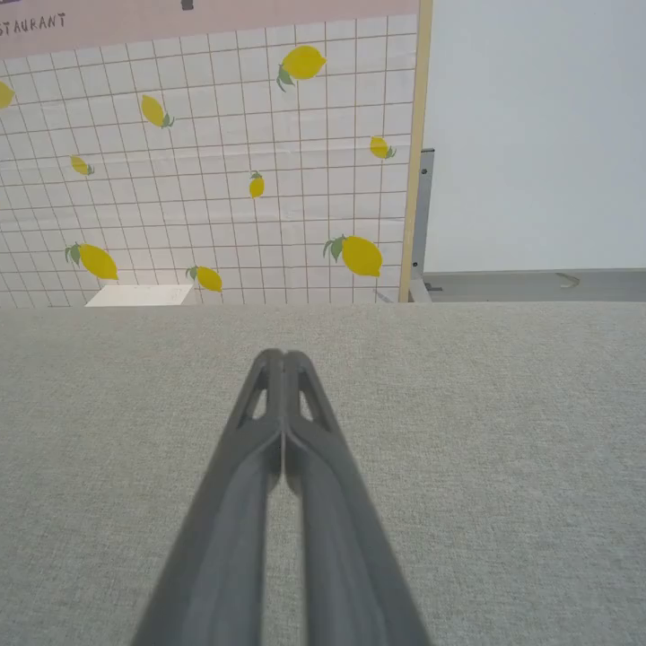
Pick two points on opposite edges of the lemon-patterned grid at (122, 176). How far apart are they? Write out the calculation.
True size ~ 47.4 cm
Opposite edges: (111, 45), (132, 282)
Apparent size = sqrt((132 - 111)**2 + (282 - 45)**2) = 238 px
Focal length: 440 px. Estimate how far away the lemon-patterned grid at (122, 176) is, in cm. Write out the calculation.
Depth = focal length * true size / apparent size = 440 * 47.4 / 238 = 87.6 cm
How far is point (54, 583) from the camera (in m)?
0.207
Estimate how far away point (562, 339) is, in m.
0.347
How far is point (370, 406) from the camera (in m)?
0.291
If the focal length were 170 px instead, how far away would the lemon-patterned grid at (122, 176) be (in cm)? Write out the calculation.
Depth = focal length * true size / apparent size = 170 * 47.4 / 238 = 33.9 cm
